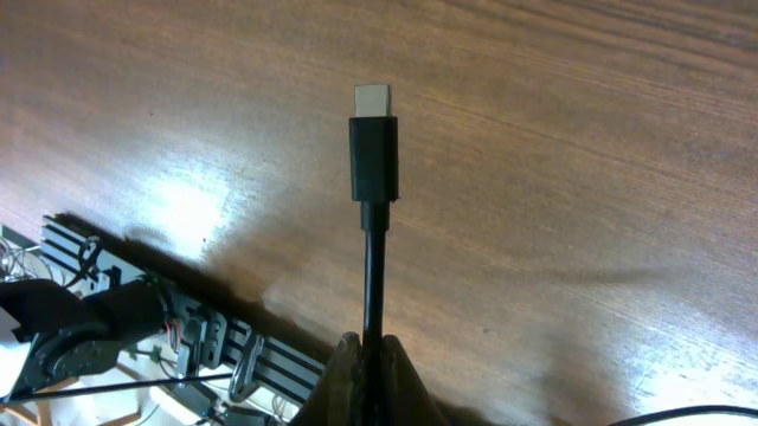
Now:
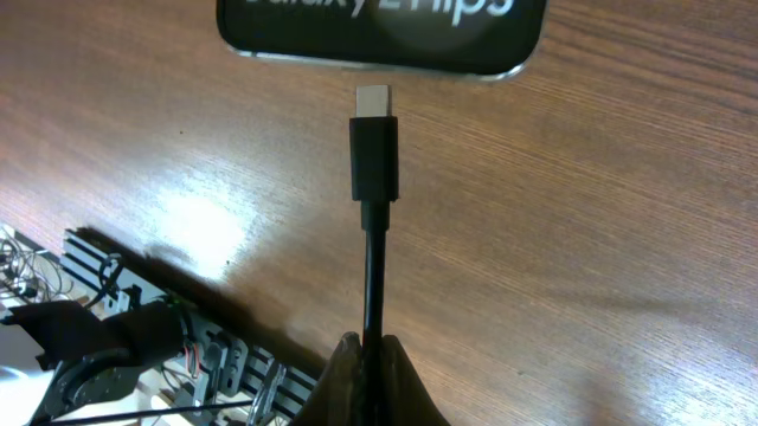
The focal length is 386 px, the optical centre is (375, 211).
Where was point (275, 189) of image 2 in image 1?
[246, 165]
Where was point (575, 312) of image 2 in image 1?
[533, 269]
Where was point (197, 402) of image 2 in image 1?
[180, 375]
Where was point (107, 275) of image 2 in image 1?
[86, 257]
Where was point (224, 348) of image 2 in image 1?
[203, 322]
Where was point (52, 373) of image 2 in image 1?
[29, 345]
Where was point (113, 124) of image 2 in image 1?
[84, 109]
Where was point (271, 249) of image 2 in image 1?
[245, 224]
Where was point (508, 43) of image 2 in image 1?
moved
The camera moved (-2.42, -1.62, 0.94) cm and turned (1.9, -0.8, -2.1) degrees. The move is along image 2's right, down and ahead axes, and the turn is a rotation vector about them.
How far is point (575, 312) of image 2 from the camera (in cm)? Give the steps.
Same point in image 1: (533, 269)
Lens distortion: small
With the camera's turn undone = (533, 269) rotated by (-1.9, 0.8, 2.1) degrees = (538, 288)
Parallax in x = 538 − 575 = -37 px
Pixels from centre = 538 − 375 = 163 px
Depth = (focal length × move right − pixels from centre × move ahead) / parallax = (386 × (-2.42) − 163 × 0.94) / (-37) = (-934.12 − 153.22) / (-37) = -1087.34 / (-37) = 29.4 cm
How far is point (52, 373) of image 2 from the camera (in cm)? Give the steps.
Same point in image 1: (29, 345)
Lens distortion: small
With the camera's turn undone = (29, 345) rotated by (-1.9, 0.8, 2.1) degrees = (30, 345)
Parallax in y = 345 − 373 = -28 px
Pixels from centre = 345 − 211 = 134 px
Depth = (focal length × move down − pixels from centre × move ahead) / parallax = (386 × (-1.62) − 134 × 0.94) / (-28) = (-625.32 − 125.96) / (-28) = -751.28 / (-28) = 26.8 cm
